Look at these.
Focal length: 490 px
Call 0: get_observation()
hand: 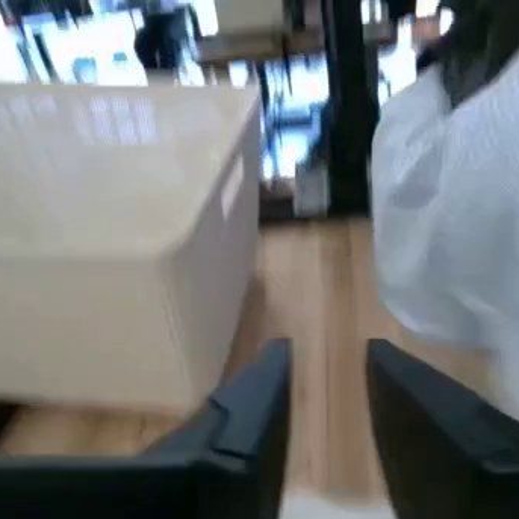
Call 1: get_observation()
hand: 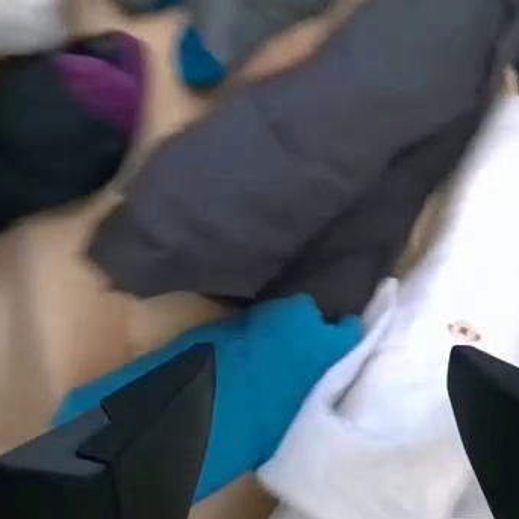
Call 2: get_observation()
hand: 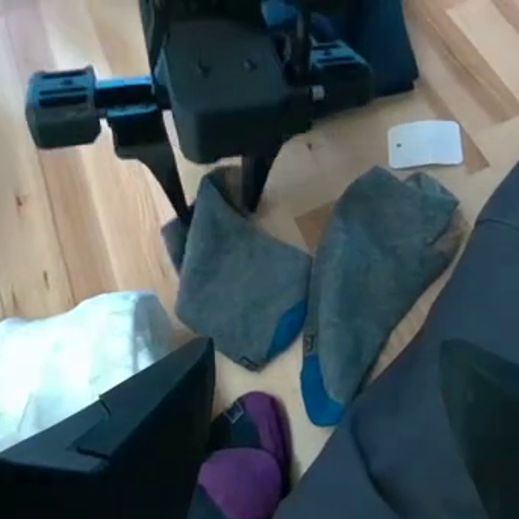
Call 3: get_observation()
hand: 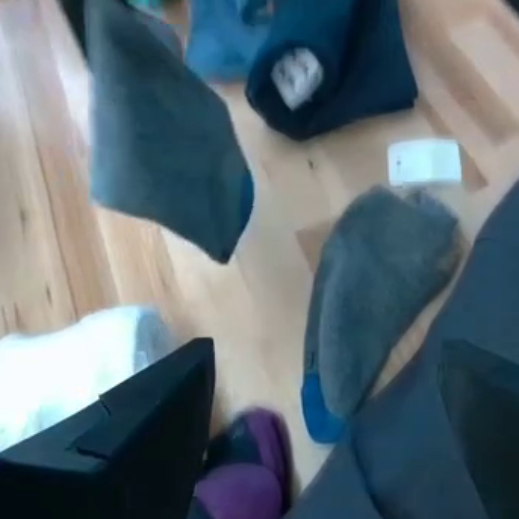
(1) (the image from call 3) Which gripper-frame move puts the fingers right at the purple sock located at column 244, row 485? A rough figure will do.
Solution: left: 0.03 m / down: 0.13 m / forward: 0.10 m
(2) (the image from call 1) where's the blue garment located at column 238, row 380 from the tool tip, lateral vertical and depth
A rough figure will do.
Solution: left: 0.03 m / down: 0.06 m / forward: 0.10 m
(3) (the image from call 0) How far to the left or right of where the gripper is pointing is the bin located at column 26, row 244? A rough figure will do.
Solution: left: 0.18 m
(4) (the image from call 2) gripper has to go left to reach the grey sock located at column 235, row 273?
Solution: yes
